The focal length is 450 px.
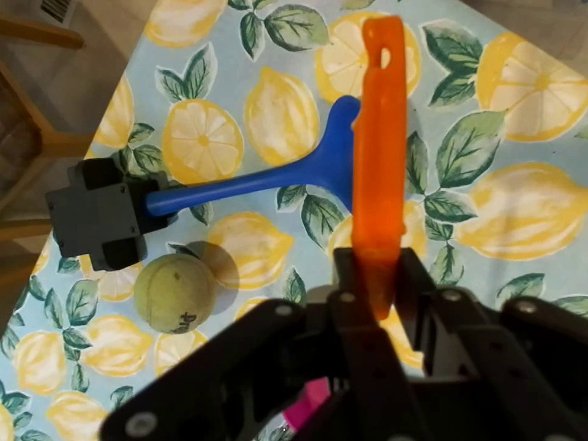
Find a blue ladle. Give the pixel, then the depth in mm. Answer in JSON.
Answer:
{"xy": [329, 162], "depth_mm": 340}

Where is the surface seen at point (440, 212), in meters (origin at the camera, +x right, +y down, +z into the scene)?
(0.108, -0.006, 0.331)

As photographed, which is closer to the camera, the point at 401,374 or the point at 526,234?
the point at 401,374

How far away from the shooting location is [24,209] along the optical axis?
1472 mm

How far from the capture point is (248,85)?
366 millimetres

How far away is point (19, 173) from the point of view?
88.5cm

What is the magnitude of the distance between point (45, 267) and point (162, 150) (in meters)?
0.19

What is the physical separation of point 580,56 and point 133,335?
1000 millimetres

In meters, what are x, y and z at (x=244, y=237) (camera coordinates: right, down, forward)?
(-0.042, 0.015, 0.387)

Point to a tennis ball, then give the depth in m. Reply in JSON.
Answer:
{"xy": [175, 293], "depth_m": 0.347}

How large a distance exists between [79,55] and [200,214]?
1148 mm

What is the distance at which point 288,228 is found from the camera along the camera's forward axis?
14.63 inches

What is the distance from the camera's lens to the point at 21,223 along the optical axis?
47.62 inches

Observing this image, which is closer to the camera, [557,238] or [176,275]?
[557,238]

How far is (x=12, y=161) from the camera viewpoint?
86.1 centimetres

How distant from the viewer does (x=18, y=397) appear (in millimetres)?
508

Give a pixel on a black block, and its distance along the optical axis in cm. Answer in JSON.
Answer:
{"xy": [96, 218], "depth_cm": 37.9}

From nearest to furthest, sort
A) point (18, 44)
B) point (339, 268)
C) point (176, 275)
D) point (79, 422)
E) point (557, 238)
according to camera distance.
point (339, 268)
point (557, 238)
point (176, 275)
point (79, 422)
point (18, 44)

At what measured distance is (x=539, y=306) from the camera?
119mm

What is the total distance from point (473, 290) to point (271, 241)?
6.43 inches
